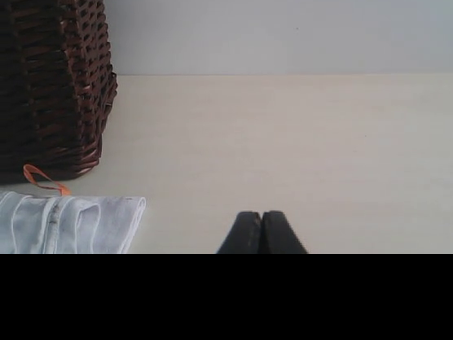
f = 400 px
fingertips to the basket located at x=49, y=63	33.0 centimeters
